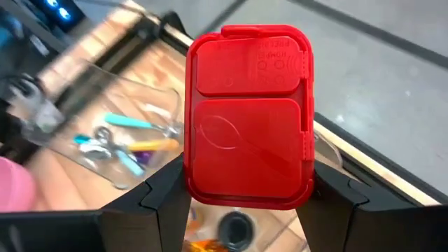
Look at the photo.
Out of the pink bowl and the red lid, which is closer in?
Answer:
The red lid is the nearer one.
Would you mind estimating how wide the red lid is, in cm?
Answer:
Close to 4.5cm.
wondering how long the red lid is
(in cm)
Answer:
About 6.5cm, I think.
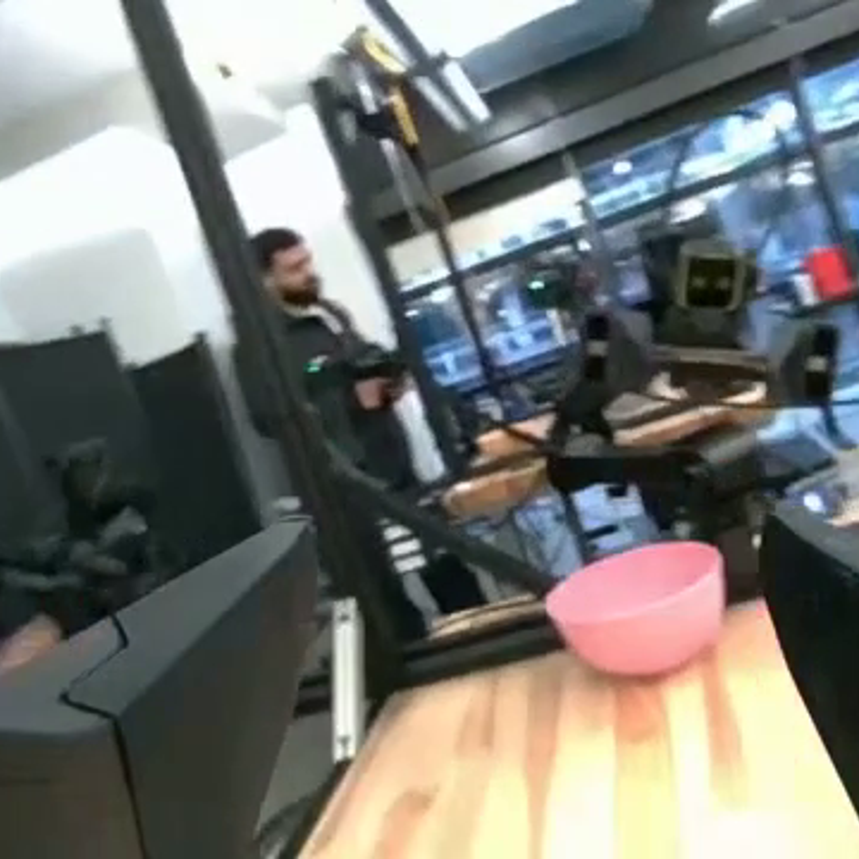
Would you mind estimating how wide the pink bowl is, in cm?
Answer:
Close to 13.0cm.
